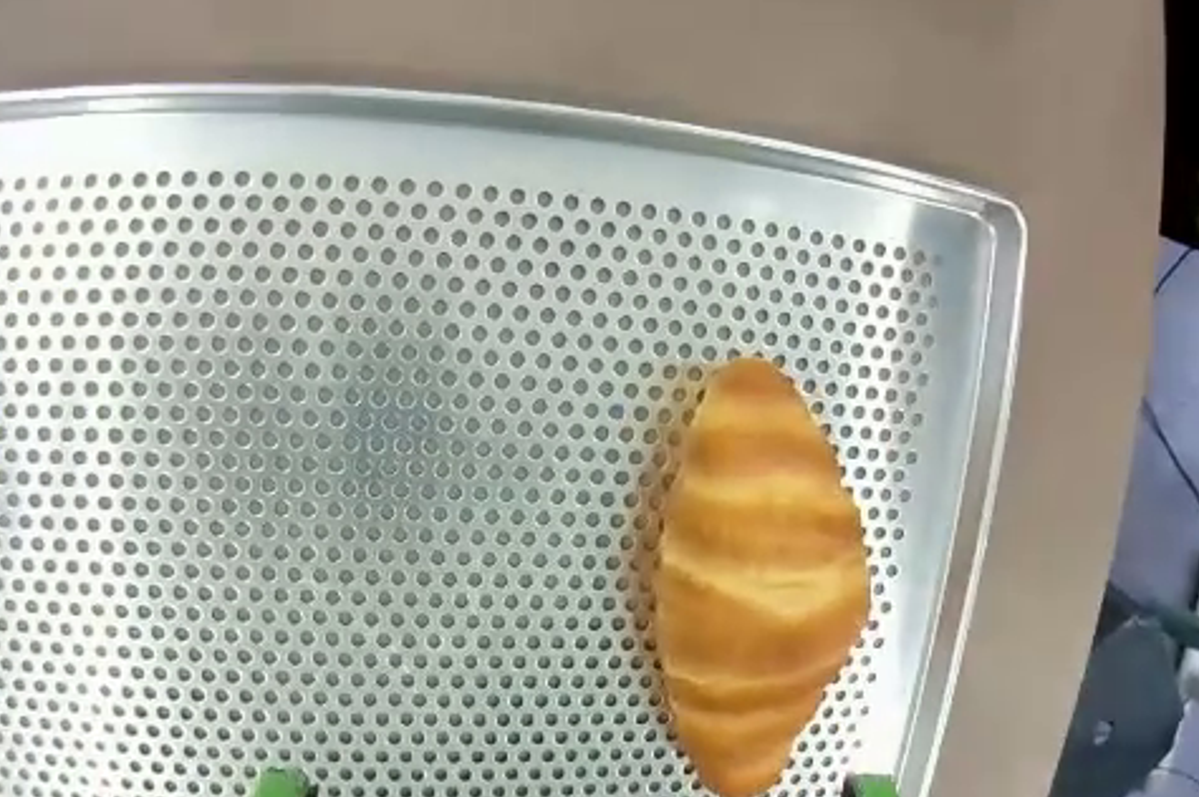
Would it be wrong to call the golden croissant the smaller one compared with the perforated tray at (x=251, y=412)? no
When the perforated tray at (x=251, y=412) is dragged toward the photo's centre, which side of it trails, left or right? left
Splitting the image down the middle and listing items per half, on which half's list, left or right, does the perforated tray at (x=251, y=412) not appear? right
Placing ten identical items end to end, which would make the shorter row: ten of the golden croissant or the perforated tray at (x=251, y=412)? the golden croissant
